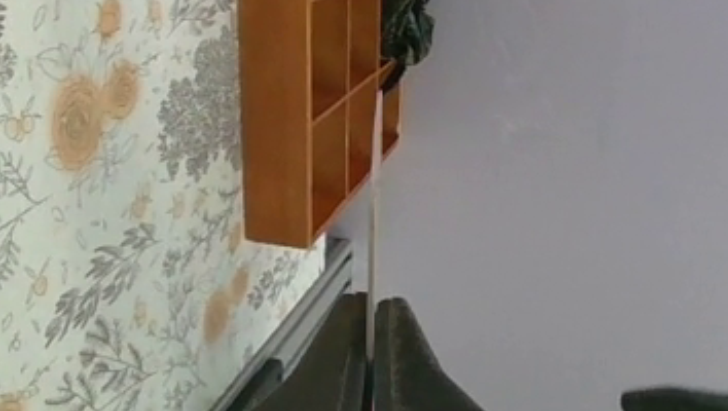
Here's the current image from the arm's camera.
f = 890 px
i need the depth for pixel [136, 325]
Round it. Spell it out.
fifty centimetres
Depth of pixel [249, 17] from the viewer? Round it. Spell it out.
fifty-eight centimetres
is pixel [634, 401] nearer to camera compared to pixel [644, 91]
yes
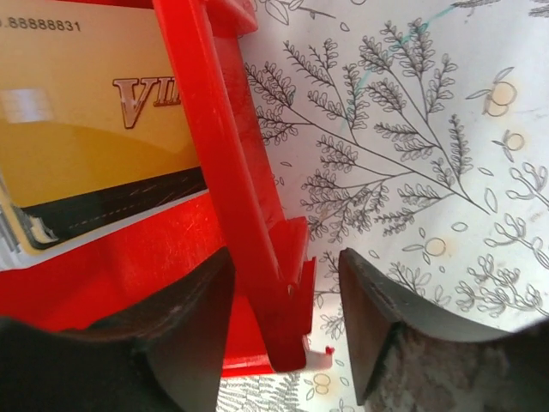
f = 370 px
i need the depth for pixel [403, 178]
Round it. Spell it out.
sixteen centimetres
Depth of pixel [429, 212] from the viewer? Round it. Spell it out.
sixteen centimetres
is pixel [540, 330] nearer to camera compared to pixel [417, 328]
yes
